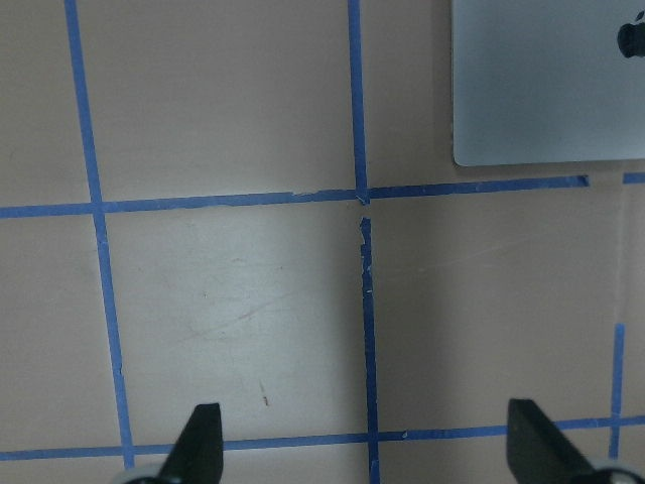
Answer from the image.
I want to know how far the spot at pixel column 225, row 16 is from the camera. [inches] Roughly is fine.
16 inches.
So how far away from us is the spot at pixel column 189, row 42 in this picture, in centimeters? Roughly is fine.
40 centimeters.
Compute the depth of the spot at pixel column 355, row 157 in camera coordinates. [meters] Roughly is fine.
0.42 meters.
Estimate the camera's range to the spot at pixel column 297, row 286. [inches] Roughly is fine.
17 inches.
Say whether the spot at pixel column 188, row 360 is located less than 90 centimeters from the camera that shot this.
Yes.
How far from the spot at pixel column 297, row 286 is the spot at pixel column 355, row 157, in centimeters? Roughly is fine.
13 centimeters.
